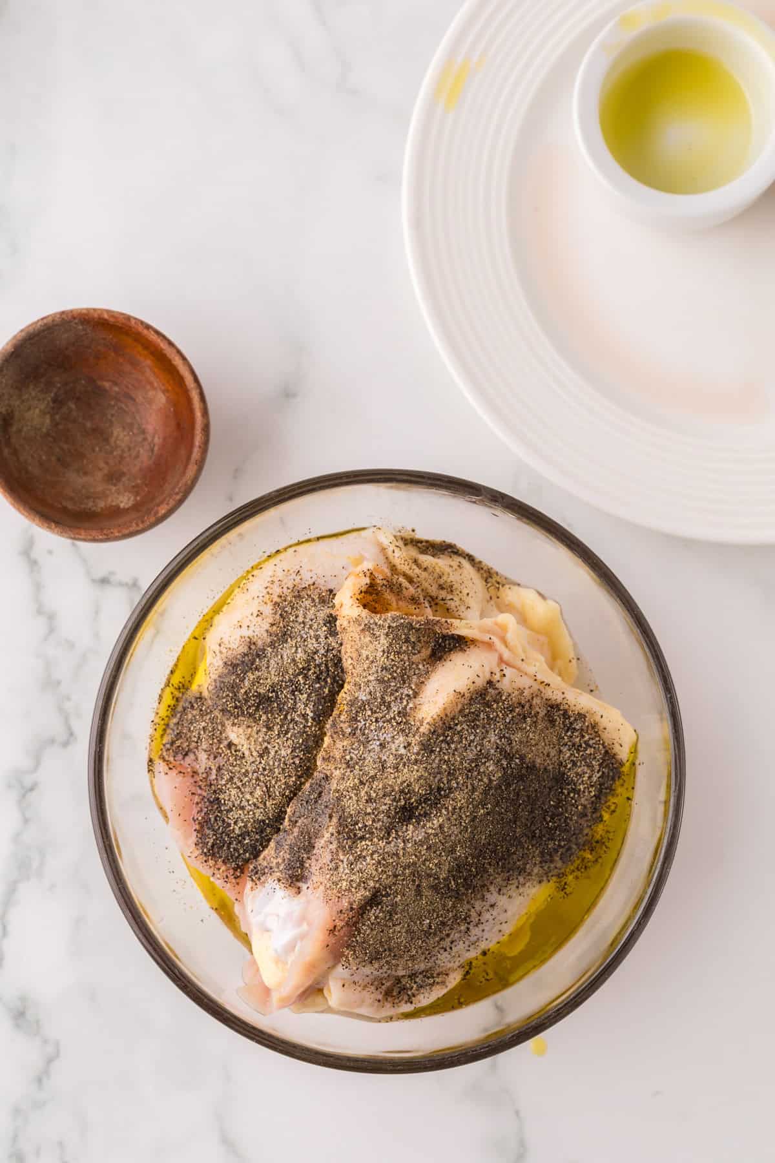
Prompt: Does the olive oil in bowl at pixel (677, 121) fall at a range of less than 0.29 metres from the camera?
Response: no

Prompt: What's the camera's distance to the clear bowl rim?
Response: The camera is 0.564 metres from the clear bowl rim.

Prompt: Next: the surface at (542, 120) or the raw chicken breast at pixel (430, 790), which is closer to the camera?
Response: The raw chicken breast at pixel (430, 790) sits closer.

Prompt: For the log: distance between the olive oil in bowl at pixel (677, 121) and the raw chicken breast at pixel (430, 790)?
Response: Around 0.277 metres.

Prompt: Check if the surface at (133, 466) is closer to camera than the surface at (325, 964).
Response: no

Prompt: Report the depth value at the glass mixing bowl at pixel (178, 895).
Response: 0.569 metres, roughly.

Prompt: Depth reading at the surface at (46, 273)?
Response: Its depth is about 0.621 metres.

